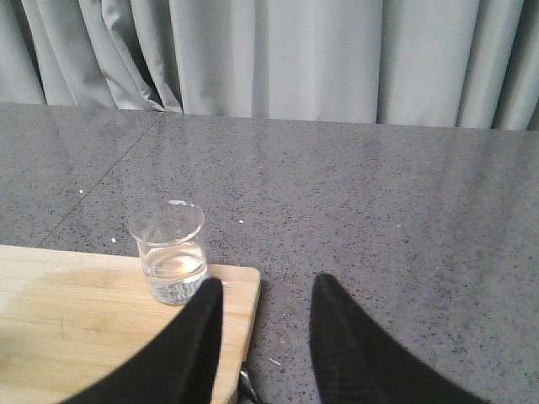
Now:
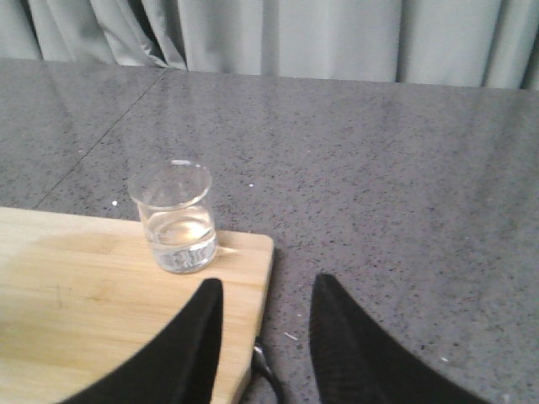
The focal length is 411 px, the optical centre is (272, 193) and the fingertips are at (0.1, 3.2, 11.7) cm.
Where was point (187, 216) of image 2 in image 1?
[181, 251]
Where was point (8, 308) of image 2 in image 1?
[14, 340]
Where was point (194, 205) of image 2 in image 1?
[188, 241]
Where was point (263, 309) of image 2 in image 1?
[249, 336]
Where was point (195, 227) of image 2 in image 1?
[189, 261]
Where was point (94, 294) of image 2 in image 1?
[95, 325]
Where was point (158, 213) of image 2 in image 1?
[155, 249]
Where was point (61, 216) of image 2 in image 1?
[63, 253]
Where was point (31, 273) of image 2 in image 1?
[36, 307]
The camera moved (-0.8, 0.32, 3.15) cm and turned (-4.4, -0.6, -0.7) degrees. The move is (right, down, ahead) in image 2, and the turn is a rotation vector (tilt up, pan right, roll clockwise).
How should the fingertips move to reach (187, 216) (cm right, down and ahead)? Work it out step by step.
Match in image 1: (181, 251)
Lens distortion: small
With the camera's turn undone = (181, 251) rotated by (4.4, 0.6, 0.7) degrees = (186, 218)
Parallax in y = 218 − 216 = 2 px, too small to triangulate
Depth ≈ 24.2 cm
Right of the camera = (x − centre x) × depth ÷ focal length = (187 − 272) × 24.2 ÷ 411 = -5.0 cm
Down from the camera = (y − centre y) × depth ÷ focal length = (216 − 193) × 24.2 ÷ 411 = 1.4 cm
Offset = (right, down, depth) − fingertips = (-5.0, 1.4, 24.2) − (0.1, 3.2, 11.7) = (-5.1, -1.8, 12.5) cm
Between the fingers? no
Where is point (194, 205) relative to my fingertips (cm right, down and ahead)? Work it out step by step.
Match in image 1: (188, 241)
Lens distortion: small
With the camera's turn undone = (188, 241) rotated by (4.4, 0.6, 0.7) degrees = (193, 208)
Parallax in y = 208 − 205 = 3 px, too small to triangulate
Depth ≈ 24.0 cm
Right of the camera = (x − centre x) × depth ÷ focal length = (194 − 272) × 24.0 ÷ 411 = -4.6 cm
Down from the camera = (y − centre y) × depth ÷ focal length = (205 − 193) × 24.0 ÷ 411 = 0.7 cm
Offset = (right, down, depth) − fingertips = (-4.6, 0.7, 24.0) − (0.1, 3.2, 11.7) = (-4.7, -2.5, 12.3) cm
Between the fingers? no
